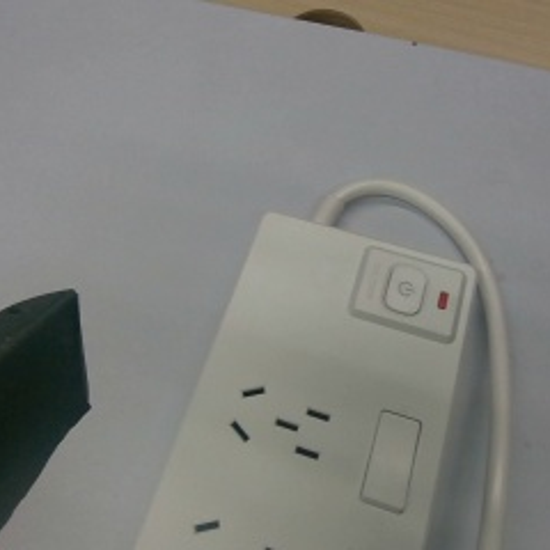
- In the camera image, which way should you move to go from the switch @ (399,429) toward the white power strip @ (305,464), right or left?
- left
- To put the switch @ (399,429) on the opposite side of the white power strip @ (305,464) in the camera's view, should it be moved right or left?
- left
